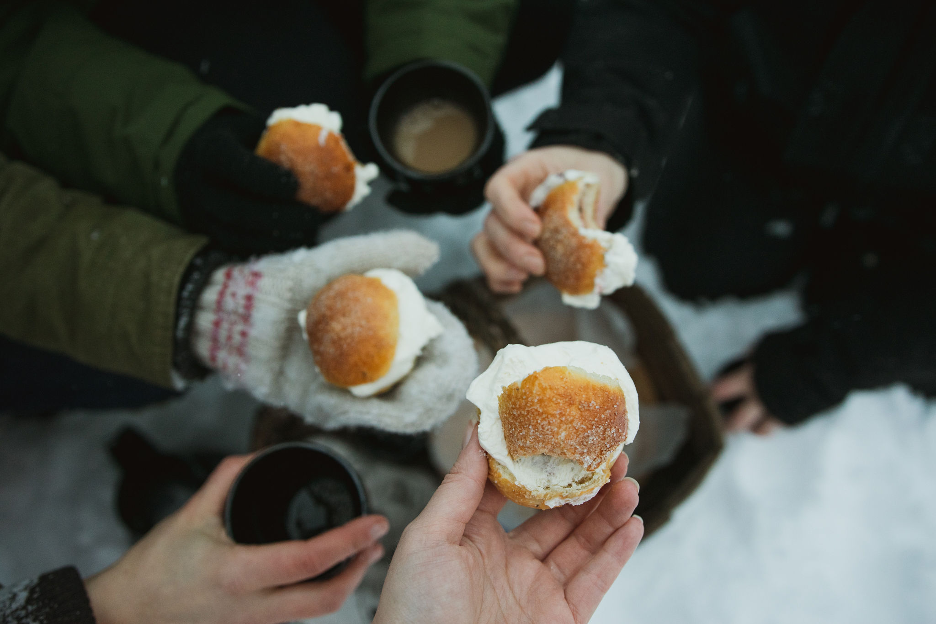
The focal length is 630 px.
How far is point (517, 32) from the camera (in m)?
0.504
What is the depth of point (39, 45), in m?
0.437
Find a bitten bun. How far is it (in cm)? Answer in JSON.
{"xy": [553, 421], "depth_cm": 30.6}
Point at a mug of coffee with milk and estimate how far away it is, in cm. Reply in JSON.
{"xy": [435, 136], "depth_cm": 43.1}
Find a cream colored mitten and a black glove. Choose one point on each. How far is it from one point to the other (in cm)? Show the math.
Cream colored mitten: at (284, 356), depth ≈ 42.8 cm
Black glove: at (241, 191), depth ≈ 41.0 cm
Difference across the image ≈ 11.1 cm
Depth difference = 42.8 − 41.0 = 1.8 cm
Straight-line distance = √(difference across the image² + depth difference²) = √(11.1² + 1.8²) = 11.2 cm
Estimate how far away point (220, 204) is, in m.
0.410
